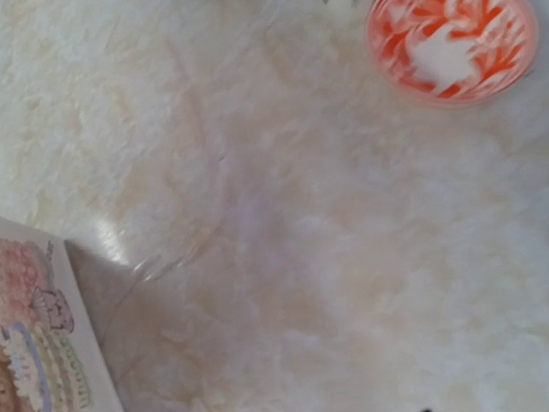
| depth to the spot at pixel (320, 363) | 11.8 in |
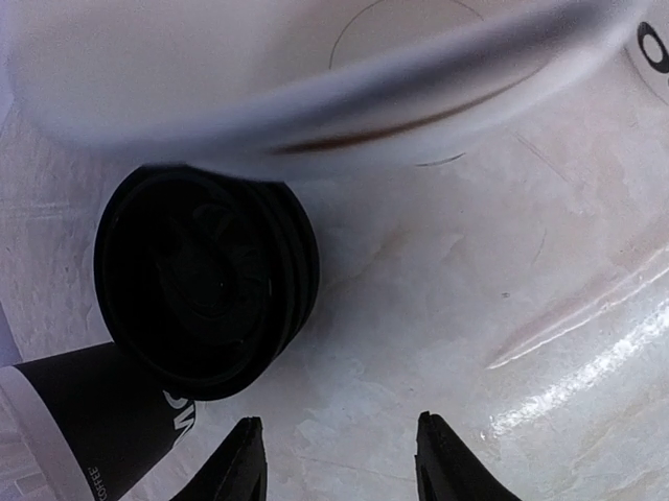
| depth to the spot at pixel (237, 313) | 5.5 in |
